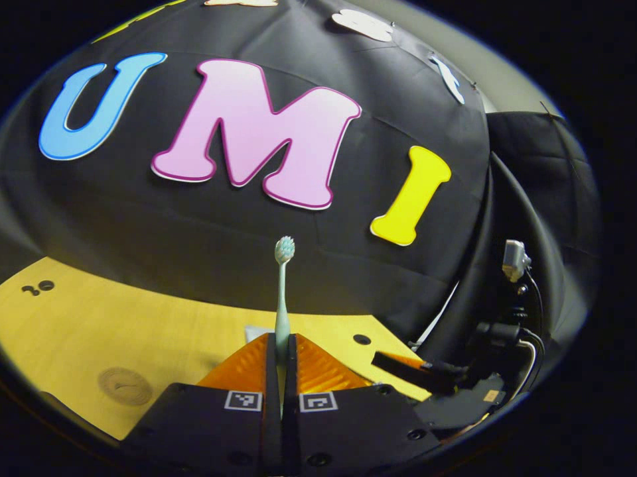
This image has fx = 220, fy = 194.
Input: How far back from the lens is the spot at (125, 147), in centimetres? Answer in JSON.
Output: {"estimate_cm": 23.5}
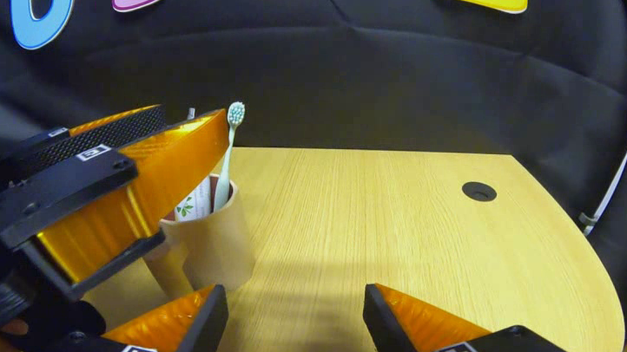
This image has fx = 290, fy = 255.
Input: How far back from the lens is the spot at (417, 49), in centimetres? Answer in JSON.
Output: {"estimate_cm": 36.1}
